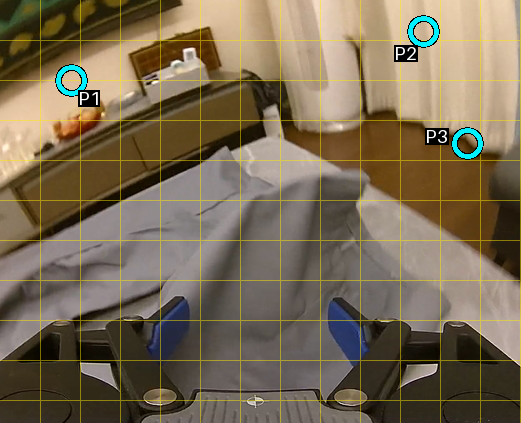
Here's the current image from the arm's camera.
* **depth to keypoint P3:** 4 feet
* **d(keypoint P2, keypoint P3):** 2 feet
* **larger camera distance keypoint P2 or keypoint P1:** keypoint P1
